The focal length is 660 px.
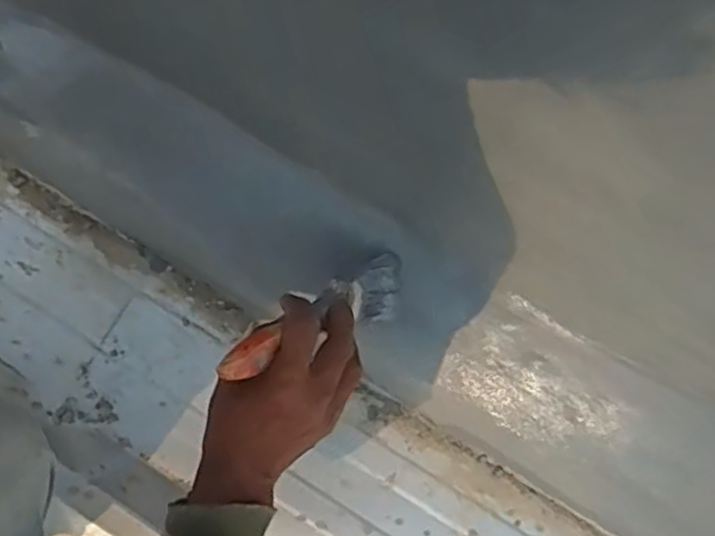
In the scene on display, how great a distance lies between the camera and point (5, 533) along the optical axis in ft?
0.987

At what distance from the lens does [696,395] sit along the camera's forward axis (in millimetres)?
478

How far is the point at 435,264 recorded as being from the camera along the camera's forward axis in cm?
52.6

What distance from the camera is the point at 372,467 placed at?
60.2cm

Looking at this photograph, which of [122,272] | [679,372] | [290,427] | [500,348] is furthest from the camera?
[122,272]

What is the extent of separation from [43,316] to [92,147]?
172 millimetres

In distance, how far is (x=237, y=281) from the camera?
0.638 metres

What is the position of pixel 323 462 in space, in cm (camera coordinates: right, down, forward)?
(-3.1, 17.7, 60.4)

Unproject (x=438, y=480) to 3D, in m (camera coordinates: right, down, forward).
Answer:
(0.072, 0.191, 0.596)

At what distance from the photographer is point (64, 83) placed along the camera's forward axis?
61.7cm

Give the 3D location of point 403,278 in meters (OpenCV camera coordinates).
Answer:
(0.037, 0.008, 0.534)

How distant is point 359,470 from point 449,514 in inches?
3.48

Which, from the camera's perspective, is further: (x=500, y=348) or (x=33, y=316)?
(x=33, y=316)

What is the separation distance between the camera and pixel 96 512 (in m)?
0.581

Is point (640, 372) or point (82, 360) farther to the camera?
point (82, 360)

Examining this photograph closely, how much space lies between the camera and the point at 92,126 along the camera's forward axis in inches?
24.94

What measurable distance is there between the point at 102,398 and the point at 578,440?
0.429 metres

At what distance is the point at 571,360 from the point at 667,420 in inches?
3.17

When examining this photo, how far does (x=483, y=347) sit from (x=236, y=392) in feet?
0.710

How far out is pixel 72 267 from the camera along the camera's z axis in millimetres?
664

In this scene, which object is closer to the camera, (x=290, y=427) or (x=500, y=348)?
(x=290, y=427)

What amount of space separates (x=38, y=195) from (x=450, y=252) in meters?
0.436

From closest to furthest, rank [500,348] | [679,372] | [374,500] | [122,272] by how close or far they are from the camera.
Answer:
[679,372], [500,348], [374,500], [122,272]
